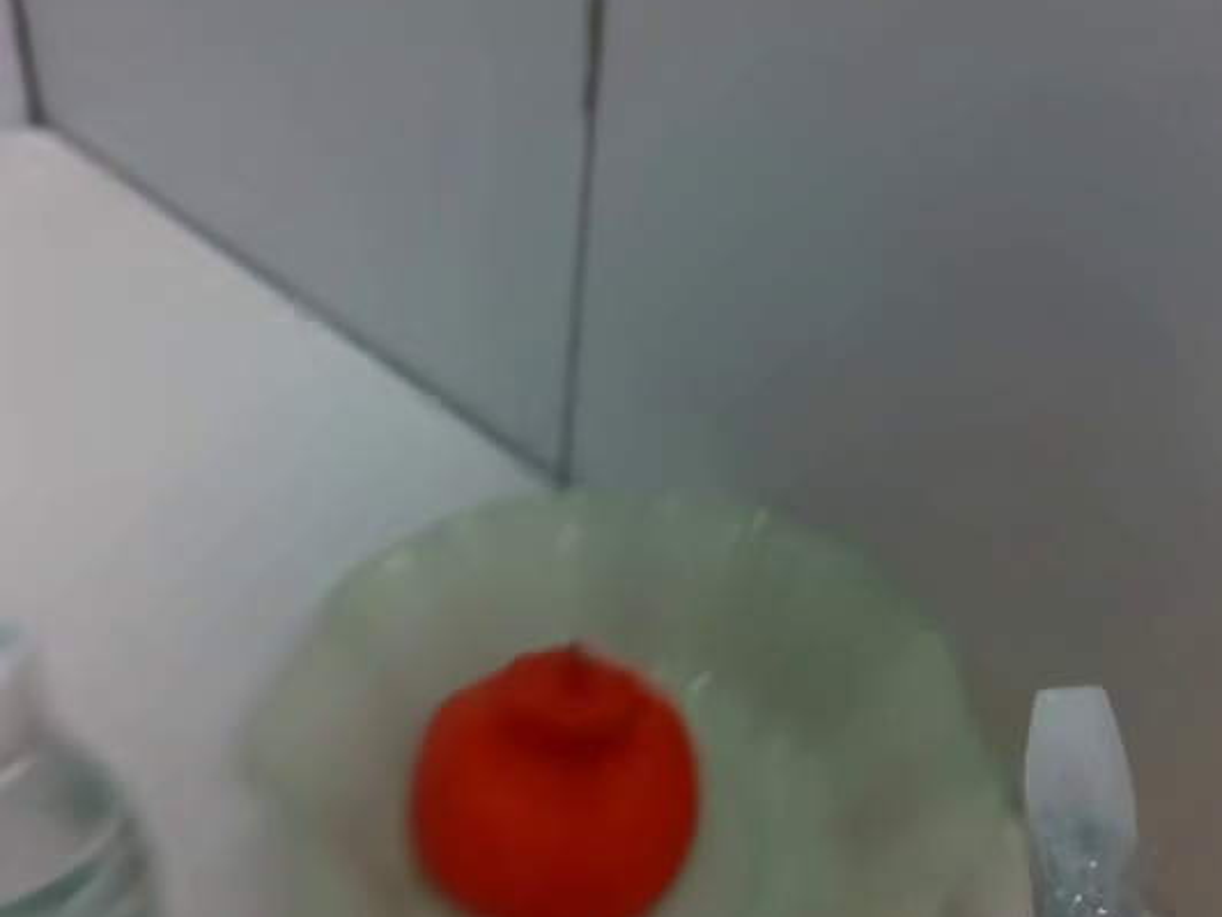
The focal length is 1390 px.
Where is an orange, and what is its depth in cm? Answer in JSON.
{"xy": [554, 791], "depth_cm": 39.3}
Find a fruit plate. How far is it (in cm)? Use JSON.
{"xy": [853, 706], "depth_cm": 45.8}
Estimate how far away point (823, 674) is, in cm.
46.8
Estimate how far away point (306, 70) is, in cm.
57.2
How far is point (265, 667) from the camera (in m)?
0.479
